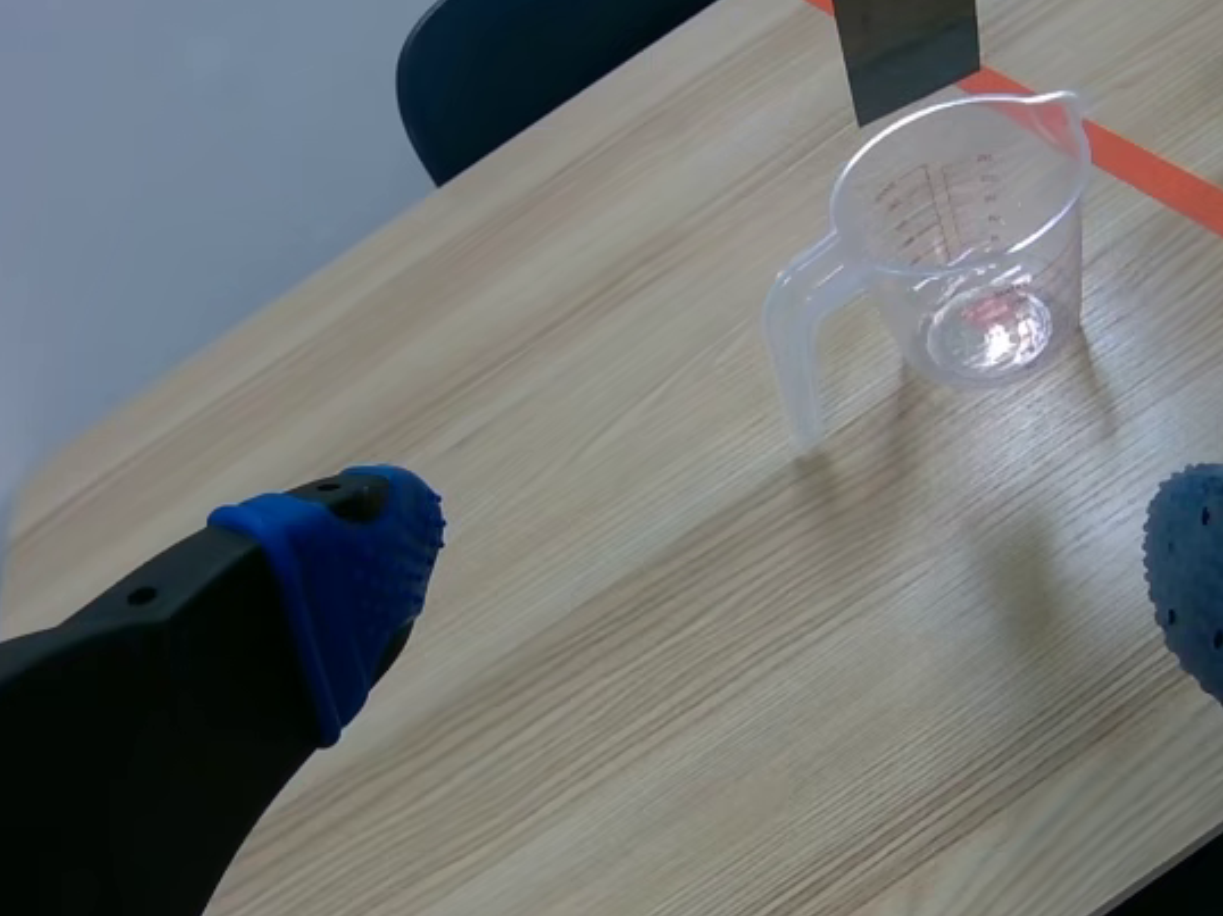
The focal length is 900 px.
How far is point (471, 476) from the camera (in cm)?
45.8
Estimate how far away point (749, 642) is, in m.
0.347
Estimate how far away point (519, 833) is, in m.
0.338
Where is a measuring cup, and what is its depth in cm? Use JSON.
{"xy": [955, 207], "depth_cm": 37.2}
